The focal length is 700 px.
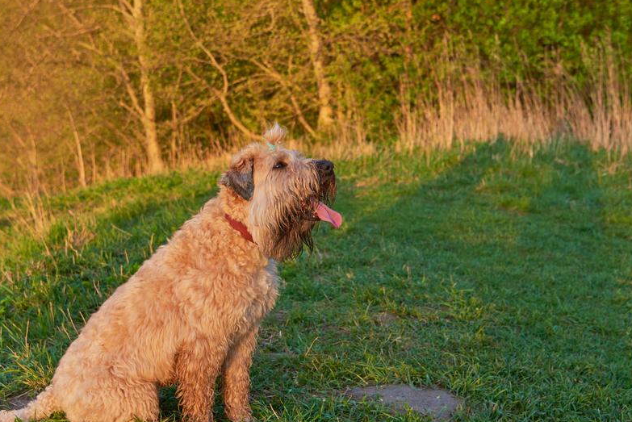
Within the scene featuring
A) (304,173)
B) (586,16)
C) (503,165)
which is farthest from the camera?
(586,16)

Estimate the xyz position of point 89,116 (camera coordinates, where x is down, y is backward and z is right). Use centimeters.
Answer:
(-228, -1714, -547)

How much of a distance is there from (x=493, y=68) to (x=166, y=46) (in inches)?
285

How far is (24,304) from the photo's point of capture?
6.14 m

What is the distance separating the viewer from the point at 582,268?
303 inches

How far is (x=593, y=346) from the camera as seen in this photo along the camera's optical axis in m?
5.70

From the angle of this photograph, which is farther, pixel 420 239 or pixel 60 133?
pixel 60 133

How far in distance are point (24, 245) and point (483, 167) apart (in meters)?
6.91

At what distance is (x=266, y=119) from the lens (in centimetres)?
1695

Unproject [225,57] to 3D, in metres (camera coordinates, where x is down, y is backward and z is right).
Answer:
(-3.41, -15.72, -2.01)

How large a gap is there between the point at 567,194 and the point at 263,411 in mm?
7360

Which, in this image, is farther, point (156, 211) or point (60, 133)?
point (60, 133)

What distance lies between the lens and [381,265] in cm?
725

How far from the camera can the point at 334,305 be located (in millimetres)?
6217

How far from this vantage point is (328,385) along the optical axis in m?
4.81

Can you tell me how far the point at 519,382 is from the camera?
495 centimetres

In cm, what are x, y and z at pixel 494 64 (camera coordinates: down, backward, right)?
(-333, -1593, 405)

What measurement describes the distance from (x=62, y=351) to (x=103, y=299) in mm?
946

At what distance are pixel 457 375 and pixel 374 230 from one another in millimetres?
3739

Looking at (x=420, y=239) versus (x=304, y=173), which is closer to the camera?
(x=304, y=173)

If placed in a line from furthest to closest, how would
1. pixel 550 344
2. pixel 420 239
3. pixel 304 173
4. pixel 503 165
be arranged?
pixel 503 165 > pixel 420 239 > pixel 550 344 > pixel 304 173

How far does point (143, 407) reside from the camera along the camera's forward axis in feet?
13.3

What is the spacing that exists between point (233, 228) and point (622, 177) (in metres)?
8.46
